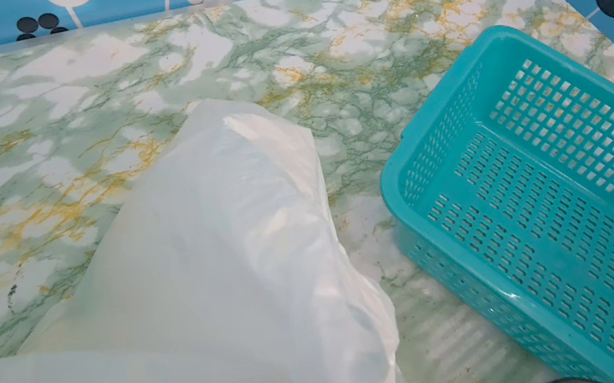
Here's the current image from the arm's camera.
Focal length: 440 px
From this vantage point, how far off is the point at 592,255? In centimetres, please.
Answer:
44.0 centimetres.
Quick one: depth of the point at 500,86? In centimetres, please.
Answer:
46.5 centimetres.
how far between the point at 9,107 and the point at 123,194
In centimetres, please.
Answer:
15.2 centimetres.
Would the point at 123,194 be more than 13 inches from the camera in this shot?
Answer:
Yes.
